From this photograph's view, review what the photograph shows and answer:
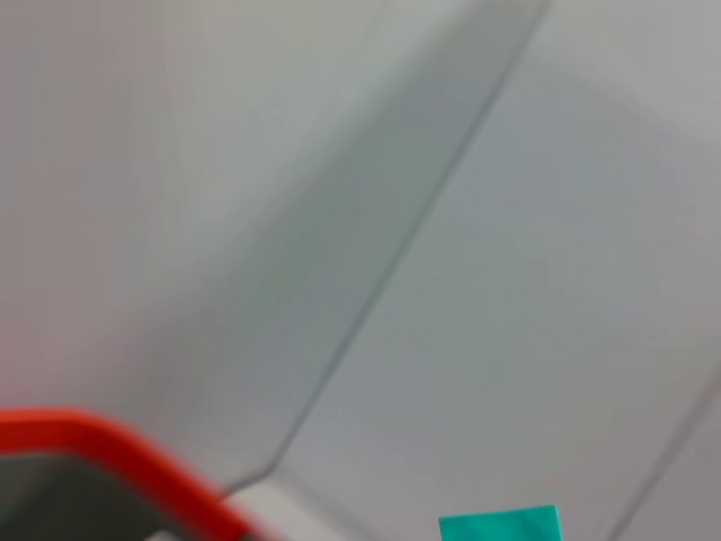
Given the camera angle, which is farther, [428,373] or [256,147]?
[428,373]

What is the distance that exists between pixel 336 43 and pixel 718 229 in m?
0.507

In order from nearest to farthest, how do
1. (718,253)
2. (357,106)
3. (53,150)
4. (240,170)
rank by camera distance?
(53,150), (240,170), (357,106), (718,253)

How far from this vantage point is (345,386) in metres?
0.879

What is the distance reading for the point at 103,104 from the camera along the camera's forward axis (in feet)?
1.157

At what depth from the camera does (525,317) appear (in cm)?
81.9

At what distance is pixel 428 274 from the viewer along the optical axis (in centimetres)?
85.2

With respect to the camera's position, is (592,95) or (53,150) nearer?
(53,150)

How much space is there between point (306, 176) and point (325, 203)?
6.0 centimetres

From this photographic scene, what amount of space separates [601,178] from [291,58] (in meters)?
0.474

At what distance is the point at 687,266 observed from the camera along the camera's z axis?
0.775 meters

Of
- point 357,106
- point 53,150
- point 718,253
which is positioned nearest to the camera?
point 53,150

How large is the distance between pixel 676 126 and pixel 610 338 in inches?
10.01

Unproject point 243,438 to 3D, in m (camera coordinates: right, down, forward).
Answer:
(-0.121, 0.182, 0.764)

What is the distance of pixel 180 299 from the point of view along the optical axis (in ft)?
1.669

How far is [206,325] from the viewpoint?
0.563 m

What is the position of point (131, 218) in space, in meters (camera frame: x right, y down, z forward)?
(-0.134, -0.034, 0.416)

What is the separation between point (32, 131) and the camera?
326 millimetres

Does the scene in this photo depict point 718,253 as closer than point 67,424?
No

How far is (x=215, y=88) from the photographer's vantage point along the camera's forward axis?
16.44 inches

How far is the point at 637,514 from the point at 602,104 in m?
0.470

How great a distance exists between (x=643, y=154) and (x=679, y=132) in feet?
0.150

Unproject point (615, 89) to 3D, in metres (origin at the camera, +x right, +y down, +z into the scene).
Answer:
(0.307, -0.217, 0.812)
